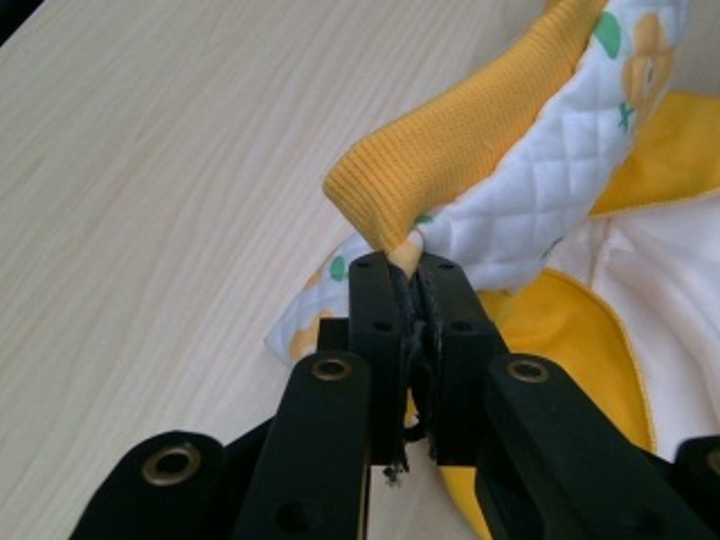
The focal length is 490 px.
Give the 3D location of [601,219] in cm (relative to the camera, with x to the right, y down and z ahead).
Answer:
(10.9, -2.3, 22.0)

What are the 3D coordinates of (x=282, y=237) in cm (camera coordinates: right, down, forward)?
(-4.0, -1.7, 25.5)

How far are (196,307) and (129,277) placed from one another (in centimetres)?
4.7

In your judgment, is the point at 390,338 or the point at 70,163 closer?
the point at 390,338

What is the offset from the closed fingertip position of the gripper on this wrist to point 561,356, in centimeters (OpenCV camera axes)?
(7.5, 2.9, 9.2)

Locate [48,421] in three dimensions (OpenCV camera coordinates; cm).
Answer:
(-15.3, 7.5, 23.9)

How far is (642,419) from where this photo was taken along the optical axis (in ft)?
0.624

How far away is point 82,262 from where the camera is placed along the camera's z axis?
273 mm

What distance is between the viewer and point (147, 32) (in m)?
0.341

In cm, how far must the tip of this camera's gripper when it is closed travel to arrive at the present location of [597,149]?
5.9

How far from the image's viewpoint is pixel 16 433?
0.240 m

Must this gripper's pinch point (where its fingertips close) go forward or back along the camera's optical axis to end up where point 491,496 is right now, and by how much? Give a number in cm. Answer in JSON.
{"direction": "back", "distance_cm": 4.2}

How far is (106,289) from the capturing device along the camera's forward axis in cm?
26.3

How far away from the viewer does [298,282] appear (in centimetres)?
24.3

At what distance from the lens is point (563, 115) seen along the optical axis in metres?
0.112

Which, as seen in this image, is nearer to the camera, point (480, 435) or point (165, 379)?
point (480, 435)

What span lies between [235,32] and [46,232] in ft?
0.571

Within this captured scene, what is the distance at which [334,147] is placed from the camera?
27.1 cm

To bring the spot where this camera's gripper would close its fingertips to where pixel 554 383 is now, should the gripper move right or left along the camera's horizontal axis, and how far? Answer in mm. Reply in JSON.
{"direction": "right", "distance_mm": 18}

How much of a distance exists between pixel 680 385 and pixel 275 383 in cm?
16.9

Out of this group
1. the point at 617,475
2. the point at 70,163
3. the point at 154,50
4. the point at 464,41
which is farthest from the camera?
the point at 154,50

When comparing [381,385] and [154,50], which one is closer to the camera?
[381,385]

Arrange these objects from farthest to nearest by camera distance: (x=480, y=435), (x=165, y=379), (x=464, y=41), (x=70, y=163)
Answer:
1. (x=70, y=163)
2. (x=464, y=41)
3. (x=165, y=379)
4. (x=480, y=435)

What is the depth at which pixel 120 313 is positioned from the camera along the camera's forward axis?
0.836ft

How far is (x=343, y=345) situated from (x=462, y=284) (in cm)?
2.5

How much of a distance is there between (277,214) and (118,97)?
0.156 m

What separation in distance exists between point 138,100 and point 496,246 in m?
0.289
